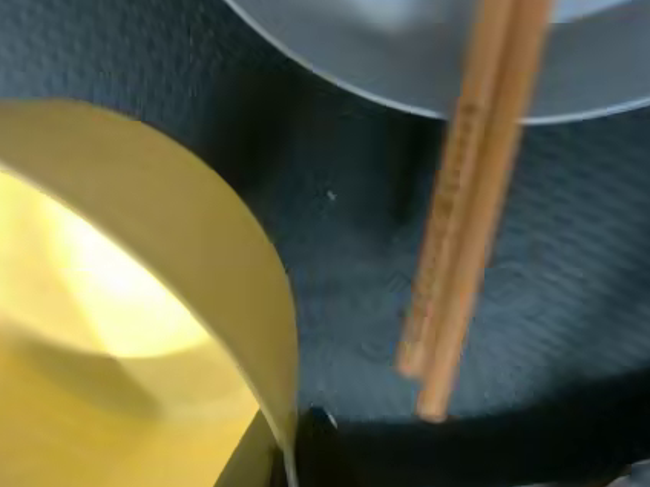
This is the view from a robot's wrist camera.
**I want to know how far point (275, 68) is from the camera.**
131 millimeters.

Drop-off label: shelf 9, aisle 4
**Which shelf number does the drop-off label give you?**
The label gives shelf 9.

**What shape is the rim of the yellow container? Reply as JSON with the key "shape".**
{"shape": "round"}

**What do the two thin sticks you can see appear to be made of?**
Wood, it seems.

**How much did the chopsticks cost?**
Can't tell from the photo.

